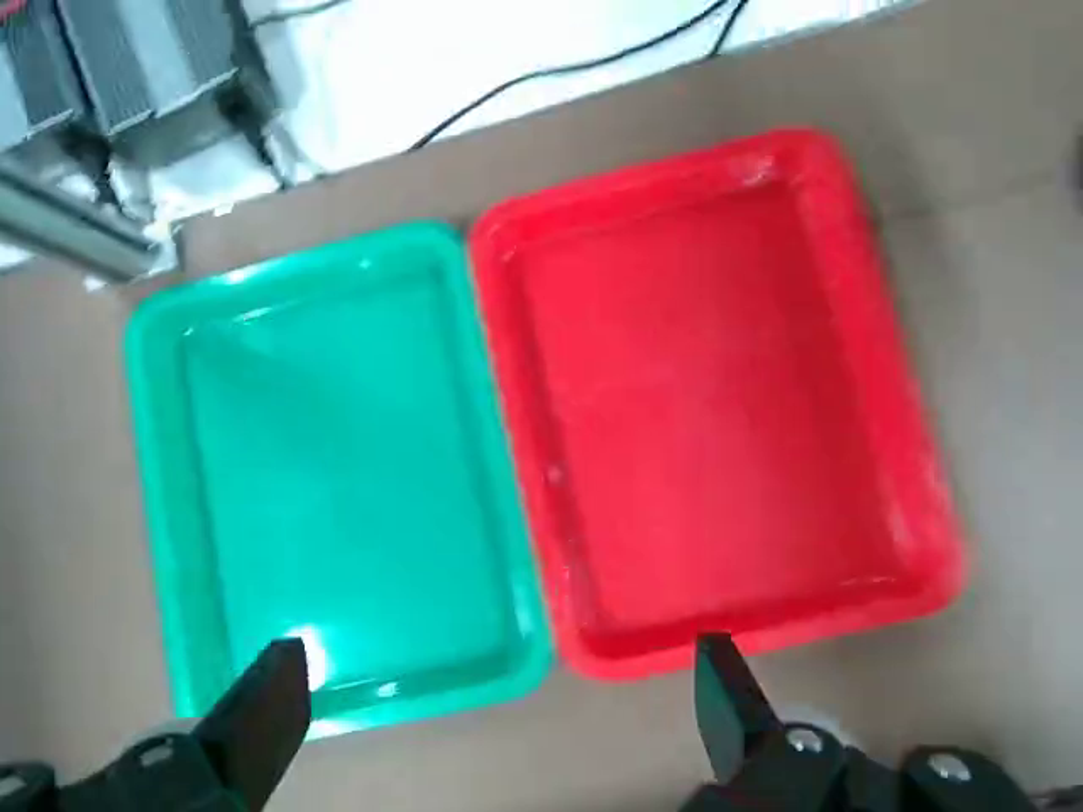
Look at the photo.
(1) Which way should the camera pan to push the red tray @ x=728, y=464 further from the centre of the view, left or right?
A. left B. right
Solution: A.
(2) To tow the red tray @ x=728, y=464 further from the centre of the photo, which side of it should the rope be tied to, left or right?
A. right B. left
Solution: A.
